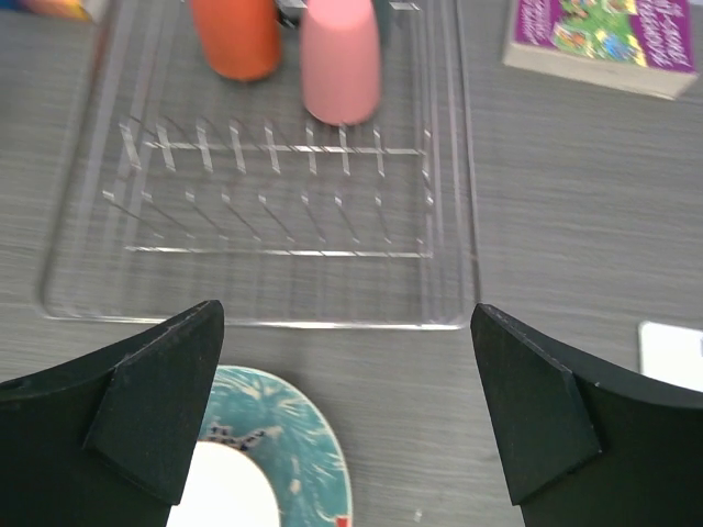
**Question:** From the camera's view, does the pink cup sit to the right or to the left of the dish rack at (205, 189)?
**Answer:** right

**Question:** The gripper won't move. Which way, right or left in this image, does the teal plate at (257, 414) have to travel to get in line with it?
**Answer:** right

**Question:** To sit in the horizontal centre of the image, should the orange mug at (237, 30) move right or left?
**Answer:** right

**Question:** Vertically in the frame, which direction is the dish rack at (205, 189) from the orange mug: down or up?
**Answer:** down

